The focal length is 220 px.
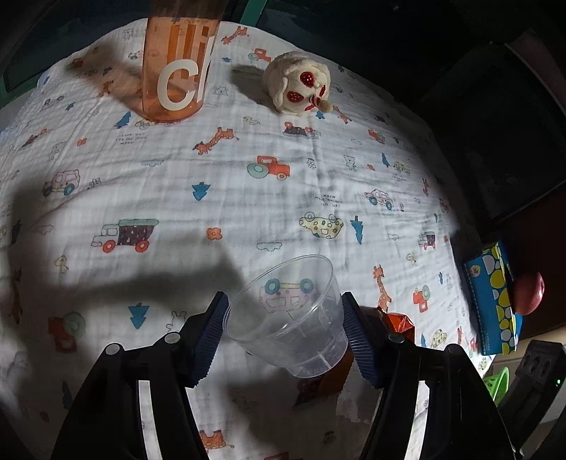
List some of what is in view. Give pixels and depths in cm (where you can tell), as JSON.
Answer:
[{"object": "clear plastic cup", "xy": [290, 318]}, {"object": "blue tissue box", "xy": [494, 304]}, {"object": "red apple", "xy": [529, 292]}, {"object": "wrapper", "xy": [398, 324], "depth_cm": 14.9}, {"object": "green basket", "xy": [497, 382]}]

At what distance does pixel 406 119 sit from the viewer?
0.450 metres

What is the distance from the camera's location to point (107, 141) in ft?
0.497

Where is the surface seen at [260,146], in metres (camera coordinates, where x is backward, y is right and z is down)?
(-0.218, -0.024, -0.101)

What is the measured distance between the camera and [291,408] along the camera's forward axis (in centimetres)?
13.5

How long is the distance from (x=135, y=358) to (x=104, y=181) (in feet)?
0.534

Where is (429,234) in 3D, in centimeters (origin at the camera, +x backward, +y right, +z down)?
(-28.6, 23.0, -1.0)

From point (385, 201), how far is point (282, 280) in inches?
8.06

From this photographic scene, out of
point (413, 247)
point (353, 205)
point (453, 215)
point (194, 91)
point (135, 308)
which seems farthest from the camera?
point (453, 215)

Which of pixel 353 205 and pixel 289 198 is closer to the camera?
pixel 289 198

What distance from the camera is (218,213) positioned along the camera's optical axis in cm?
17.4

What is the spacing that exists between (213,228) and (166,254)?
0.043m

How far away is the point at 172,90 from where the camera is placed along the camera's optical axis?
0.490 ft

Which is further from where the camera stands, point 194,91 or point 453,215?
point 453,215

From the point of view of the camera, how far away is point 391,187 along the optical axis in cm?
28.8

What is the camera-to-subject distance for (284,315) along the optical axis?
0.132m

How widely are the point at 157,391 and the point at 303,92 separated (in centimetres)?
28.4

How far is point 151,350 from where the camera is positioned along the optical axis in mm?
63
